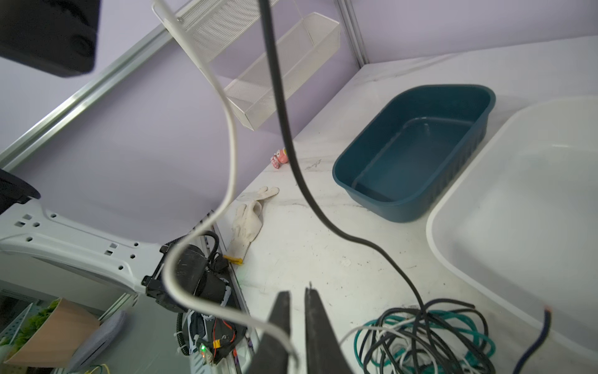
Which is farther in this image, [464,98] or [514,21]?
[514,21]

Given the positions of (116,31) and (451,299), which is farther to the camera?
(116,31)

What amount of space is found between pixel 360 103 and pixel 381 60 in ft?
0.826

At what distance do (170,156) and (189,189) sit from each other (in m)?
0.103

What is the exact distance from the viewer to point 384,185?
0.376m

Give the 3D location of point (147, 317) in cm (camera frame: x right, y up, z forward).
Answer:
(-36.0, -31.2, 51.1)

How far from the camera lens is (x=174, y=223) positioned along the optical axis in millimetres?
636

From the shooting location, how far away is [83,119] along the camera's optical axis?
46.0 cm

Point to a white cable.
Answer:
(231, 139)

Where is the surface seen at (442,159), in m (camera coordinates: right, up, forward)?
(0.242, 0.033, 0.344)

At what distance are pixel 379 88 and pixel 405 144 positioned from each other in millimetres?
258

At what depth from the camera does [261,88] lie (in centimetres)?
60.3

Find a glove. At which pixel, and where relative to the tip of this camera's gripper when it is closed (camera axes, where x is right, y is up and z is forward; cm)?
(249,220), offset (-10.6, -3.5, 39.4)

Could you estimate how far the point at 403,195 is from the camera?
34.2 cm

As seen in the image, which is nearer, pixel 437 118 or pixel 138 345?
pixel 437 118

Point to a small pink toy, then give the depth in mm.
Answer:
(280, 158), 593 mm

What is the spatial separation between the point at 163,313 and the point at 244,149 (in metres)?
0.449

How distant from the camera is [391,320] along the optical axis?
0.232 metres

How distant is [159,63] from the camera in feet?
1.614

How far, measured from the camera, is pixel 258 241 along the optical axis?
47.1cm
